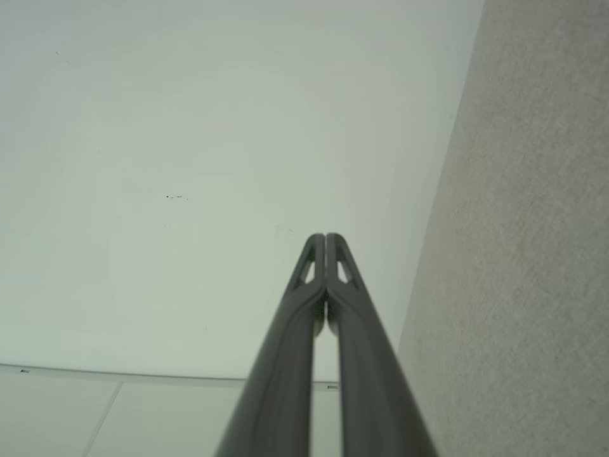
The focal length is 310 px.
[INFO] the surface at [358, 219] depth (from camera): 0.67 m
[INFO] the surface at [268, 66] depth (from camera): 0.52 m
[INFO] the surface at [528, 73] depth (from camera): 0.20 m
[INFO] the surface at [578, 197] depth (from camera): 0.16 m
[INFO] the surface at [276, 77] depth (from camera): 0.53 m
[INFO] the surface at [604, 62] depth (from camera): 0.14 m
